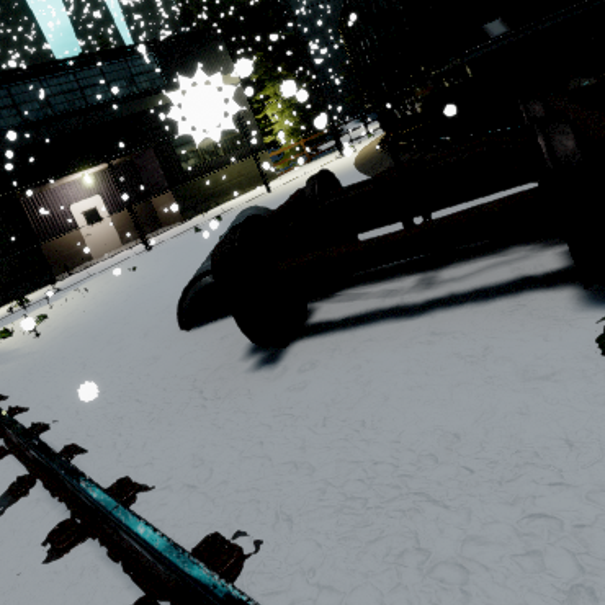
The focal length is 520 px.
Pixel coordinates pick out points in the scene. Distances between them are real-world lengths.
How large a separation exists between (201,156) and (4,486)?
21.5 metres

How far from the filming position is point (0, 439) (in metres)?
3.89

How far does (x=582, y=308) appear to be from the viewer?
2955 millimetres

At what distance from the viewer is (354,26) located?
14800mm

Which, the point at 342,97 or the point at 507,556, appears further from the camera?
the point at 342,97

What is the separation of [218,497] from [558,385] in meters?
1.52

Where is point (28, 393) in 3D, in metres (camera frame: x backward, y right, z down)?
(-4.92, -2.68, 0.87)

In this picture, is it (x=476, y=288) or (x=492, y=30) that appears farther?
(x=492, y=30)

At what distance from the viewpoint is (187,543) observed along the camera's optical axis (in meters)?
2.06

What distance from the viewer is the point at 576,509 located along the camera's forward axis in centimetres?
176

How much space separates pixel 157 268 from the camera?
11.0 m

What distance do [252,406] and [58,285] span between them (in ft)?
51.9

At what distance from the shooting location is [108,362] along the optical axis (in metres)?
5.40

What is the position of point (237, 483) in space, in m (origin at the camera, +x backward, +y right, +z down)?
(-2.36, -0.30, 0.78)

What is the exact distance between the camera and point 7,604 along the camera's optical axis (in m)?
2.09

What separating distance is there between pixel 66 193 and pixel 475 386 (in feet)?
70.6

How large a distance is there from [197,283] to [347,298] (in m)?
1.70

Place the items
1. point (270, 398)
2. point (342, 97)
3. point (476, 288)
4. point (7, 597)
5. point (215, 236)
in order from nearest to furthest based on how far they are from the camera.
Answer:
point (7, 597) < point (270, 398) < point (476, 288) < point (215, 236) < point (342, 97)

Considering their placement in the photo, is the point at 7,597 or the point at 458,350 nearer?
the point at 7,597

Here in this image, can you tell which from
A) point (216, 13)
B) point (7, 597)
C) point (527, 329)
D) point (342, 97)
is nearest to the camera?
point (7, 597)

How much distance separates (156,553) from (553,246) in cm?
335

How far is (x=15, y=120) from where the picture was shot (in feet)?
57.6

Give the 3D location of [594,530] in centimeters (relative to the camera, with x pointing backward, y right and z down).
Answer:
(-168, 81, 63)
